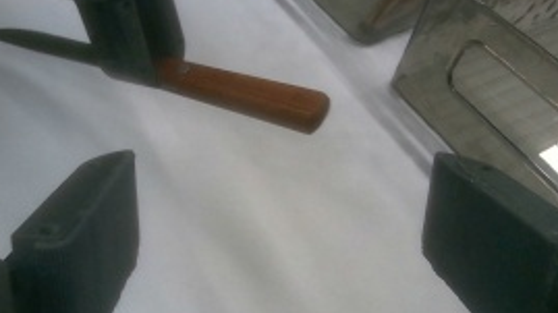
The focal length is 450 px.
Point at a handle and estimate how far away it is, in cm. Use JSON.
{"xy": [285, 104], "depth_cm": 16.4}
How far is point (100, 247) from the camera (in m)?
0.076
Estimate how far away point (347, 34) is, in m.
0.297
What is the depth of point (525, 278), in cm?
7.1
